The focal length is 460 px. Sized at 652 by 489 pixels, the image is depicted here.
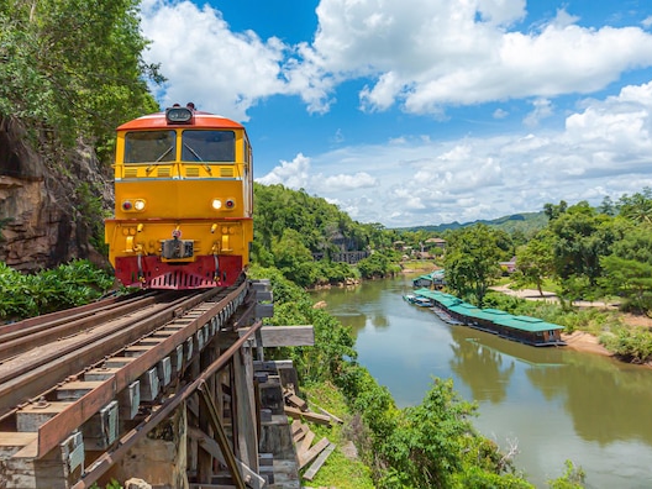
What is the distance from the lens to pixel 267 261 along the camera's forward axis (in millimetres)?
52346

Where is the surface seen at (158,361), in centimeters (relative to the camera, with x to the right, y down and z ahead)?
(-128, 90, 361)

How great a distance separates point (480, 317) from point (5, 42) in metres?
32.1

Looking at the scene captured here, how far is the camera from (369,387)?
1658cm

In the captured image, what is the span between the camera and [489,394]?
864 inches

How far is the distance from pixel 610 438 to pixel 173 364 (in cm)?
1877

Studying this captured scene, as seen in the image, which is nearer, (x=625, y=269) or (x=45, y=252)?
(x=45, y=252)

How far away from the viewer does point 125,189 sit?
8.08 meters

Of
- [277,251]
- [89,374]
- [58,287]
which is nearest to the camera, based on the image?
[89,374]

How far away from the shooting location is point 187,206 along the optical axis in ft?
26.5

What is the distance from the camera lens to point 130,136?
26.7ft

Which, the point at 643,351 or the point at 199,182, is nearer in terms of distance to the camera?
the point at 199,182

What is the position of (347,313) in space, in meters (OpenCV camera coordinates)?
(2.04, 6.41, 43.33)

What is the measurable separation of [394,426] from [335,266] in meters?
58.7

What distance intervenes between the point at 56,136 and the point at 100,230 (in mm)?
3471

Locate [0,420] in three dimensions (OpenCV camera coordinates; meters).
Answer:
(-1.71, 0.93, 2.51)

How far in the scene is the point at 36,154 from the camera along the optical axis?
40.8 feet

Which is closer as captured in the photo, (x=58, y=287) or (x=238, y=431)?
(x=238, y=431)

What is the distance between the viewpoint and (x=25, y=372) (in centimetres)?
314

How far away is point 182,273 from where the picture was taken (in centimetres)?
798

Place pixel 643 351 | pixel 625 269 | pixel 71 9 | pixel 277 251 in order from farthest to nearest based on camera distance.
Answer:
1. pixel 277 251
2. pixel 625 269
3. pixel 643 351
4. pixel 71 9

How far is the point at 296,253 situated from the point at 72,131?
5094 centimetres

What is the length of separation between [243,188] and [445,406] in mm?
8014
